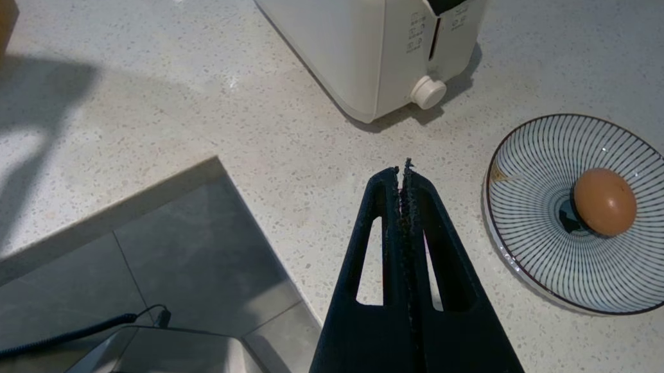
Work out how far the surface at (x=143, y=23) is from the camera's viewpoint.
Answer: Depth: 433mm.
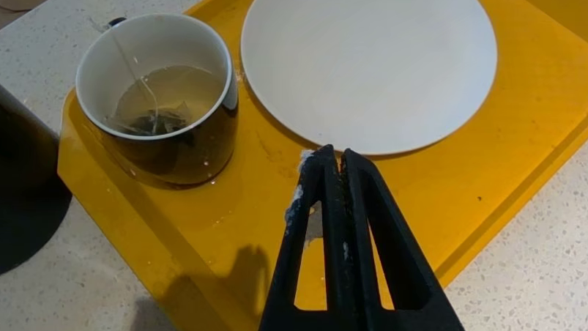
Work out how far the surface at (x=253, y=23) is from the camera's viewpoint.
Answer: Depth: 395mm.
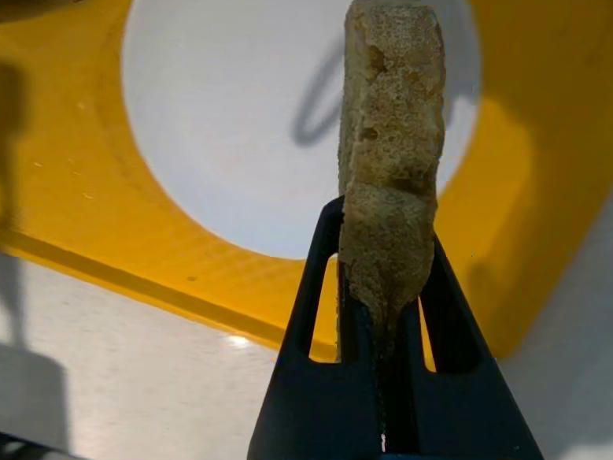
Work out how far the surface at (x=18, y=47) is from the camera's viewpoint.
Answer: Depth: 316mm.
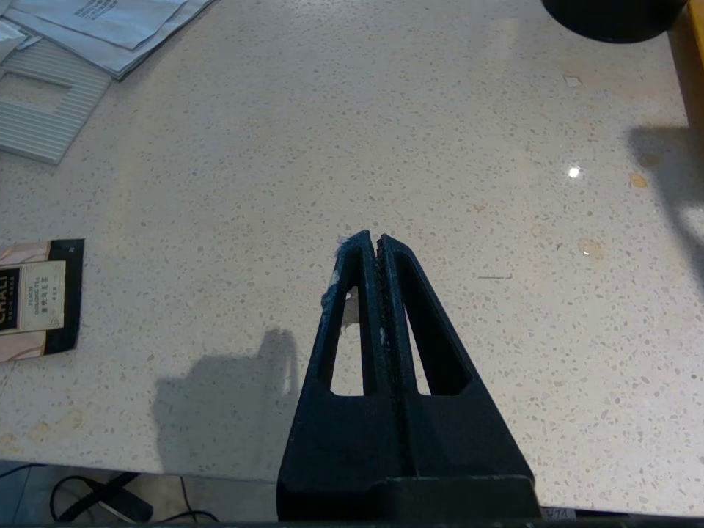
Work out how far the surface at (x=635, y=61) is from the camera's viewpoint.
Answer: Depth: 442mm.
